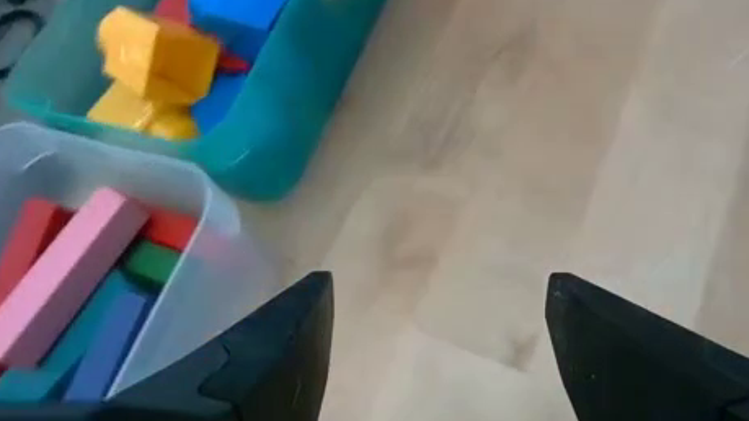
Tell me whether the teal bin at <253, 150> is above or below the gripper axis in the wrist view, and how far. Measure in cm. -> up 0.5
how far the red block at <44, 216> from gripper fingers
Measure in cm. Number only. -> 19.8
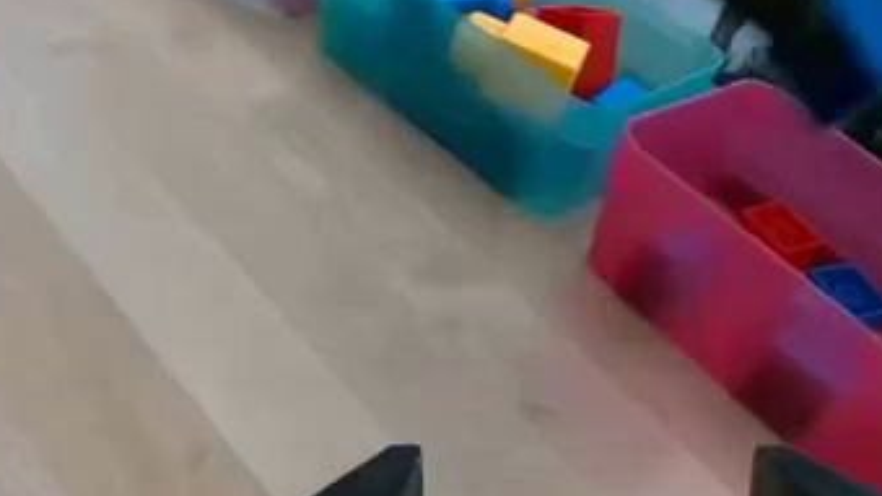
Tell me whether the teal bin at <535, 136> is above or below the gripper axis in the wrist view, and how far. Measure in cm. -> up 0.6
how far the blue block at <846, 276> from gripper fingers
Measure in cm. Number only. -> 33.3
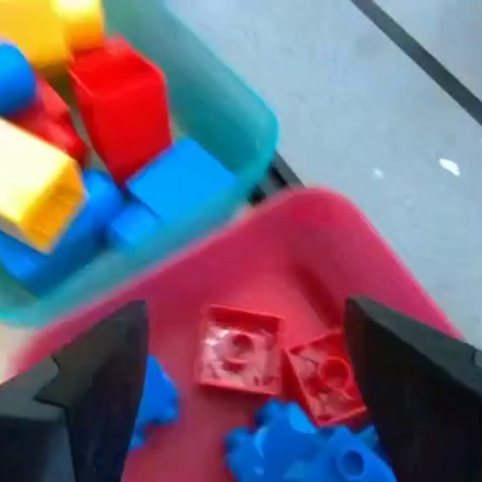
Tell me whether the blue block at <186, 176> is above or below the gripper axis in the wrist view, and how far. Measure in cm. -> up 1.8
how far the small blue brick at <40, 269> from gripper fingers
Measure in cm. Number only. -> 9.6
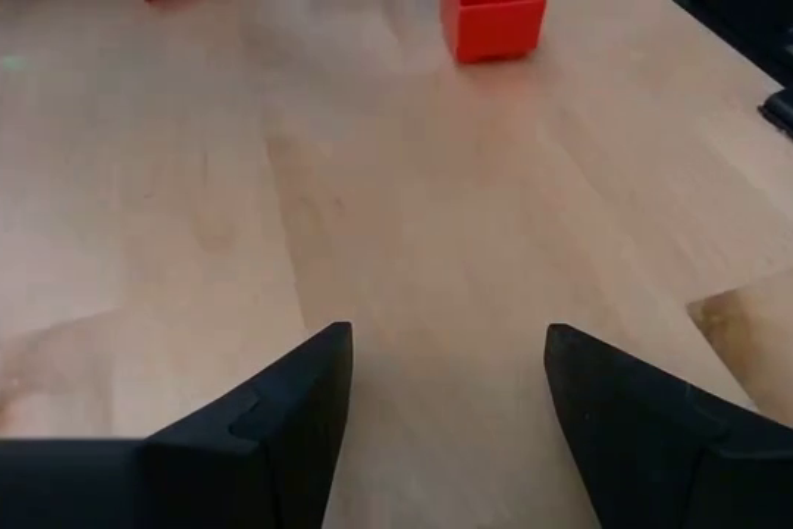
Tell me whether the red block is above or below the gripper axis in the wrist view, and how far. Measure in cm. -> up 7.9
